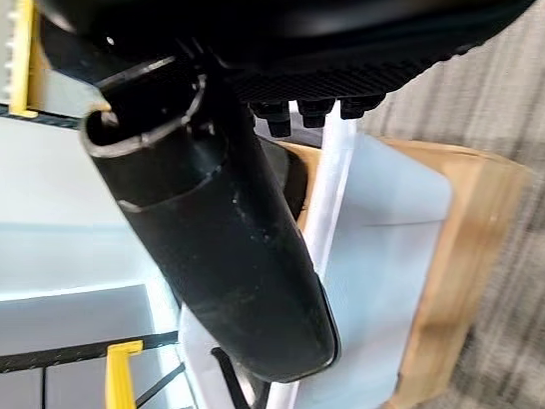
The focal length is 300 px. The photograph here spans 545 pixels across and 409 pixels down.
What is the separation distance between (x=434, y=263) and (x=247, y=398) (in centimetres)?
39.3

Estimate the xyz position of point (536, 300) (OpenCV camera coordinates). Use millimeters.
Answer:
(483, 175, 536)

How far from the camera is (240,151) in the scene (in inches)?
2.60

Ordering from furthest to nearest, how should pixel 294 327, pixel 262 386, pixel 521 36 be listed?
pixel 521 36, pixel 262 386, pixel 294 327

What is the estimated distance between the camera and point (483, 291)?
0.593 metres

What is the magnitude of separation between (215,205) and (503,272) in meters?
0.711

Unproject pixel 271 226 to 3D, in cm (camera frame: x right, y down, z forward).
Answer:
(-0.1, 0.5, 7.4)

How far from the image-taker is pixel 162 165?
0.196ft

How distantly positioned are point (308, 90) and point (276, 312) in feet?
0.188

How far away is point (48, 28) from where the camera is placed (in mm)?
50

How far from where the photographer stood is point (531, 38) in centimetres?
58.1

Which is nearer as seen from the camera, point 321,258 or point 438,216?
point 321,258

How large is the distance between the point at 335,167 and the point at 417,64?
0.876 feet

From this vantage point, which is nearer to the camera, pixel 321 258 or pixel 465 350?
pixel 321 258

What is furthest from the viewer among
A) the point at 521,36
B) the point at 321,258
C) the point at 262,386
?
the point at 521,36

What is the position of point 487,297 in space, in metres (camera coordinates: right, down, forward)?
(0.439, 0.189, 0.604)

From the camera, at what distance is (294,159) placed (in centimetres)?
42.7

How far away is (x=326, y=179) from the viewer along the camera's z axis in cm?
32.5

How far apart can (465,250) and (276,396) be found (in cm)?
40.2

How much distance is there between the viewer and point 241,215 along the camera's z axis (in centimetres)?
6.8

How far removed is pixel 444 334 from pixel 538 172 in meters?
0.353

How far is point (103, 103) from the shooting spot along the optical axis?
0.062 m
